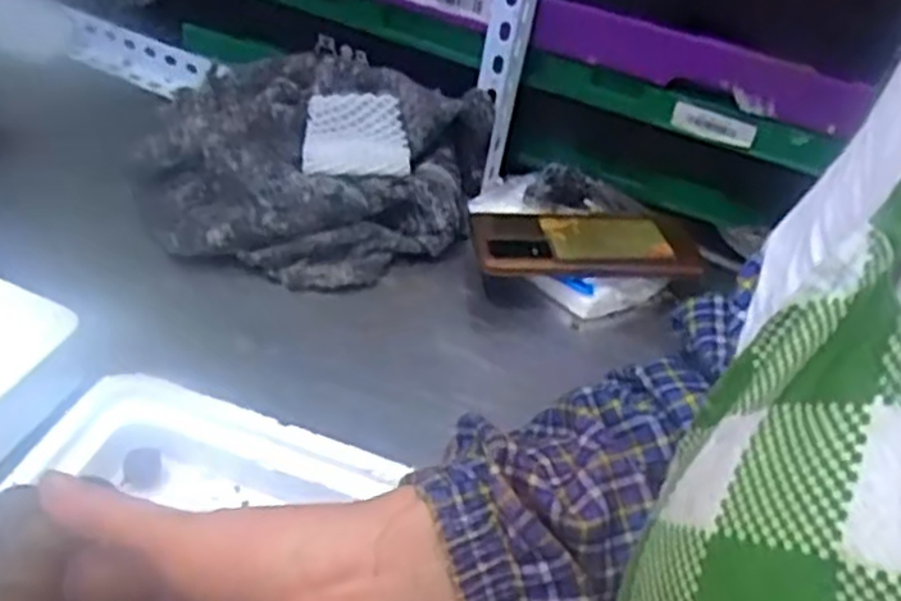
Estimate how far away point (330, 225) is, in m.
0.620
